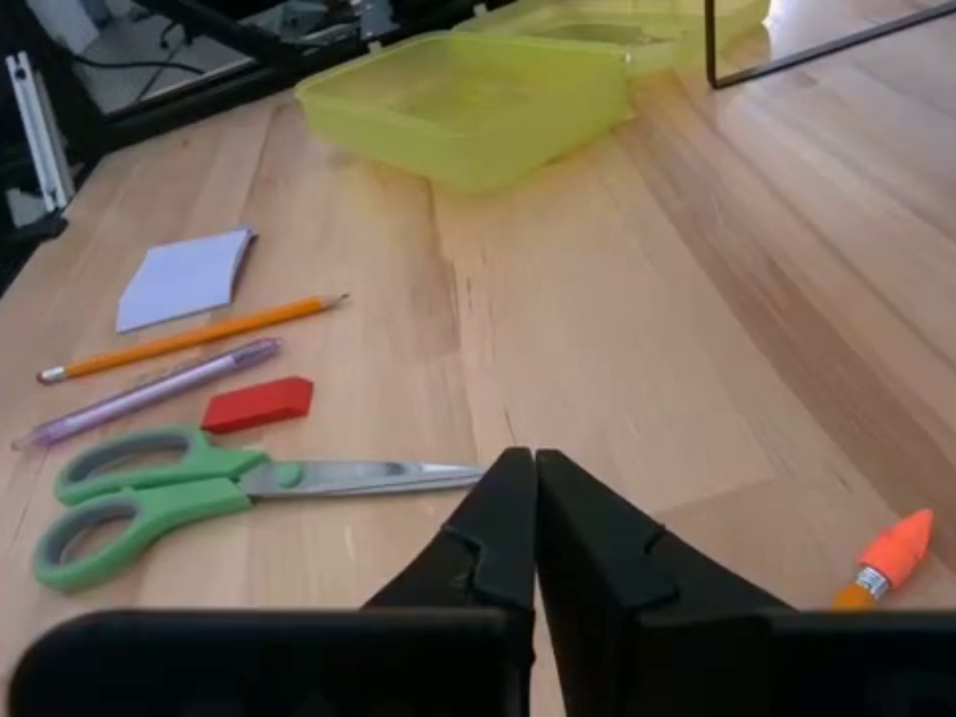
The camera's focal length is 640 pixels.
Centering the tool tip on the green-handled scissors calls for a sideways translation of 12.6 cm to the left.
The side of the gripper that the light blue square notepad is on is the left.
Looking down the gripper's axis, the fingertips are behind the light blue square notepad by 28.8 cm.
The forward offset of the green-handled scissors from the gripper's fingertips along the tool axis is 12.7 cm.
